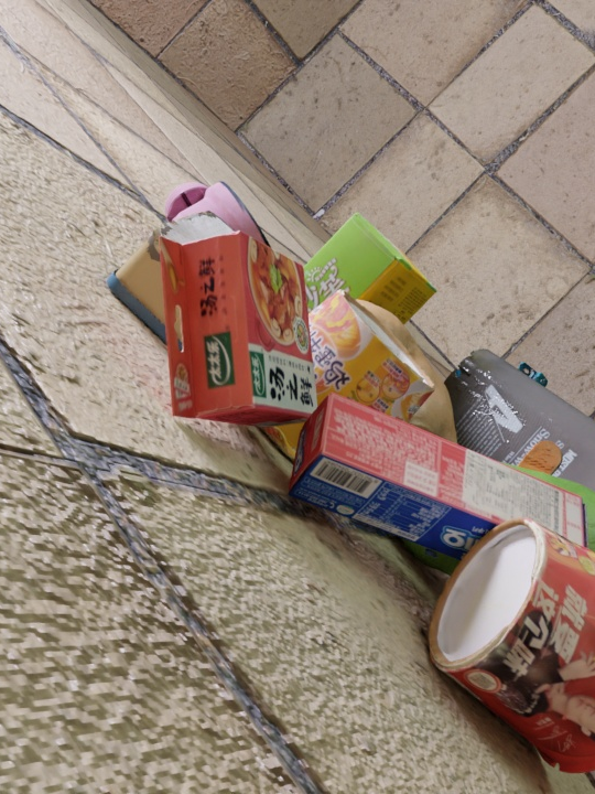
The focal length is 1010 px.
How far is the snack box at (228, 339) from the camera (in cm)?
65.6
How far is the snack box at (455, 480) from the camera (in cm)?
69.0
